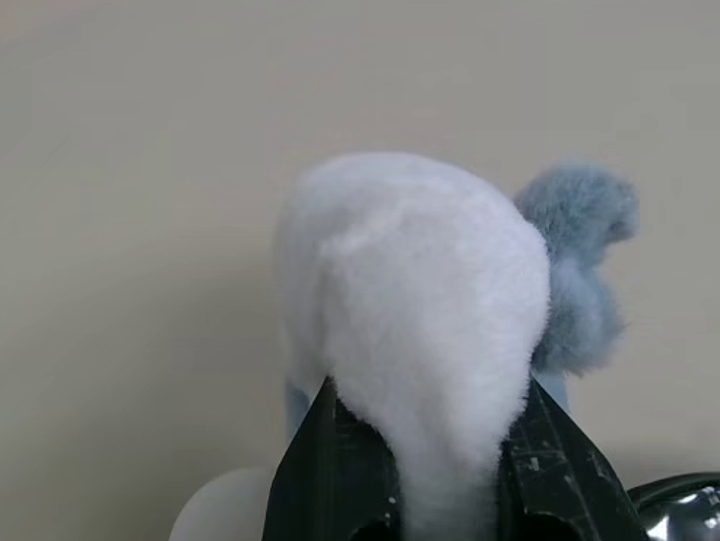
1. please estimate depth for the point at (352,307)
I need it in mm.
~71 mm
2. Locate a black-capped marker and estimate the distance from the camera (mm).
I can't answer that: there isn't a black-capped marker in the photo.
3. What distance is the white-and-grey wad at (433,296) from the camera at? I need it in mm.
~67 mm
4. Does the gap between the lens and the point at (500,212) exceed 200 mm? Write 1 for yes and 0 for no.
0
